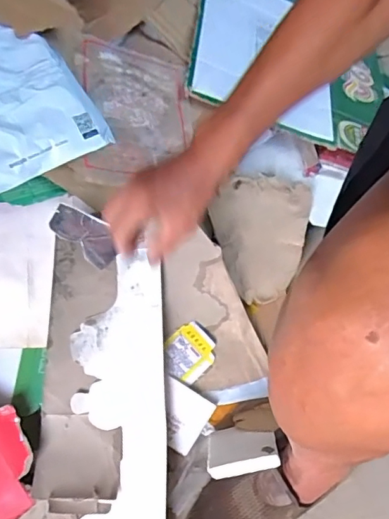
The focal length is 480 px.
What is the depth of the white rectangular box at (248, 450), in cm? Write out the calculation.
Edges: (206, 459), (277, 444)
Physical size ~ 9.2 cm
Apparent size = sqrt((277 - 206)**2 + (459 - 444)**2) = 73 px
Distance from the camera = focal length * physical size / apparent size = 480 * 9.2 / 73 = 60.5 cm
